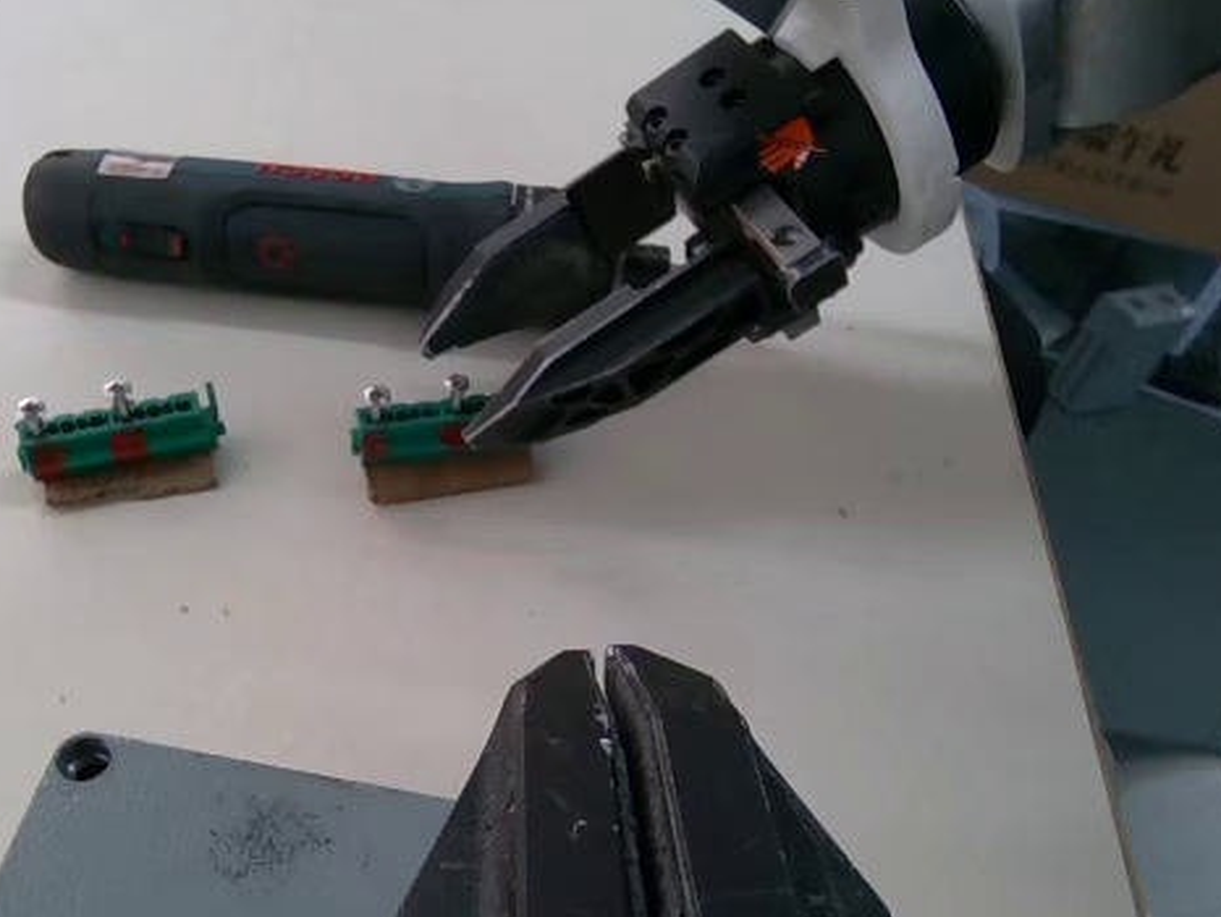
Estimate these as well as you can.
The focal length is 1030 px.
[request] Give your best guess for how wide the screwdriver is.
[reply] 0.033 metres.
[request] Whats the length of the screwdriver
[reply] 0.125 metres.
